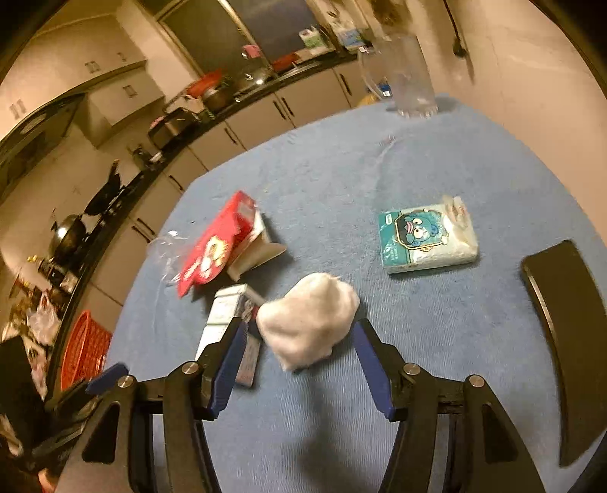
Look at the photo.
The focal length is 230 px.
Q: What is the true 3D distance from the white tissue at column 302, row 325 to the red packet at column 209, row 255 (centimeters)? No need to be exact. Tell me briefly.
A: Around 12 cm.
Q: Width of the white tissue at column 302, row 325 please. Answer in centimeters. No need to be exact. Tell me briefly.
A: About 7 cm across.
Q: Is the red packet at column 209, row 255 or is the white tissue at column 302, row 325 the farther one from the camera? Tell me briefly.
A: The red packet, I'd say.
